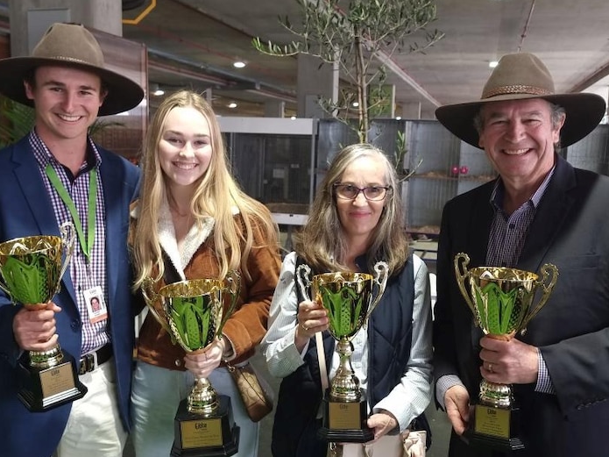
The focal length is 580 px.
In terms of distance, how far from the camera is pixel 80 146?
1662 mm

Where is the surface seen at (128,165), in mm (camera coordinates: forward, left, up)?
(1805, 549, 197)

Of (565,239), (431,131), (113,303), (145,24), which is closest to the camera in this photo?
(565,239)

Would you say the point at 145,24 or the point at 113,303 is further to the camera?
the point at 145,24

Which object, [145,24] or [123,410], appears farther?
[145,24]

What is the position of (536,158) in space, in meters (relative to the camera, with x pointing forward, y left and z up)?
(1.42, -0.57, 0.17)

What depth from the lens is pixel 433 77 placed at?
48.0 feet

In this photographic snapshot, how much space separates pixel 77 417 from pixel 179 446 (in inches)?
14.1

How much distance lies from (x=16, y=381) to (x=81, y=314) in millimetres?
230

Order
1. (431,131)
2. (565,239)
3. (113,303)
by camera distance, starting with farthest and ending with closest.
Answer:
(431,131) > (113,303) > (565,239)

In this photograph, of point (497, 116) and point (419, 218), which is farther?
point (419, 218)

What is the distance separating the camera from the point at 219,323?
1497 millimetres

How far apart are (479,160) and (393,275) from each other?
525cm

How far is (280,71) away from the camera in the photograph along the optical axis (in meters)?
15.1

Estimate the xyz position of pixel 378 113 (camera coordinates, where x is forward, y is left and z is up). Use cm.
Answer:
(346, -44, 68)

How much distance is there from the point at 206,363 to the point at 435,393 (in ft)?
2.03

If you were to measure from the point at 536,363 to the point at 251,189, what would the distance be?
5783 millimetres

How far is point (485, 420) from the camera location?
4.38 ft

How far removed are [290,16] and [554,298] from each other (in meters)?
7.63

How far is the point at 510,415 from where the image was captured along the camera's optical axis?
1311mm

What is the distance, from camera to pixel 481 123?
1.55 m

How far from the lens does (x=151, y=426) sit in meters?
1.67

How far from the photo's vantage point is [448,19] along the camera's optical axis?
8345mm
